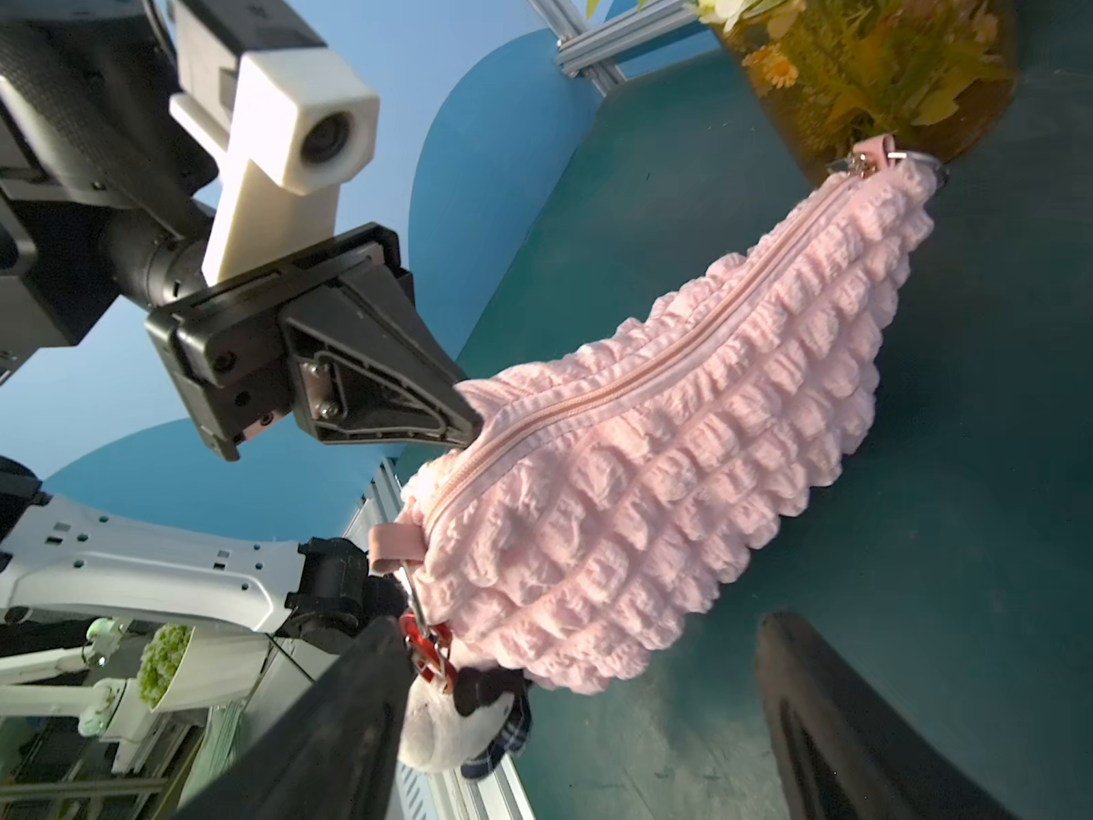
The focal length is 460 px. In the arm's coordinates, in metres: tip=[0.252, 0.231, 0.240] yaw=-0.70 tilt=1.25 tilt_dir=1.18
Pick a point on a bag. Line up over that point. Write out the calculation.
Bag: at (658, 462)
Spot straight below the gripper: (878, 724)
Gap right in the image ≈ -0.016 m
Gap up in the image ≈ 0.078 m
Image right, in the arm's axes = (cos(yaw), sin(yaw)) = (cos(-0.70), sin(-0.70)) = (0.765, -0.644)
Image up, in the arm's axes = (-sin(yaw), cos(yaw)) = (0.644, 0.765)
Move = gap right × image right + gap up × image up = -0.016 × (0.765, -0.644) + 0.078 × (0.644, 0.765) = (0.038, 0.070) m
Goal = tip + move = (0.252, 0.231) + (0.038, 0.070) = (0.290, 0.301) m
Length of the move = √(0.038² + 0.070²) = 0.080 m
Already lined up (within 0.02 m)? 0.080 ≥ 0.02, so no
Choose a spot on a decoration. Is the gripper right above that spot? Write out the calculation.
Decoration: at (445, 725)
Spot straight below the gripper: (878, 724)
Gap right in the image ≈ -0.152 m
Gap up in the image ≈ -0.003 m
Image right, in the arm's axes = (cos(yaw), sin(yaw)) = (cos(-0.70), sin(-0.70)) = (0.765, -0.644)
Image up, in the arm's axes = (-sin(yaw), cos(yaw)) = (0.644, 0.765)
Move = gap right × image right + gap up × image up = -0.152 × (0.765, -0.644) + (-0.003) × (0.644, 0.765) = (-0.118, 0.096) m
Goal = tip + move = (0.252, 0.231) + (-0.118, 0.096) = (0.134, 0.327) m
Length of the move = √((-0.118)² + 0.096²) = 0.152 m
Lined up (within 0.02 m)? 0.152 ≥ 0.02, so no
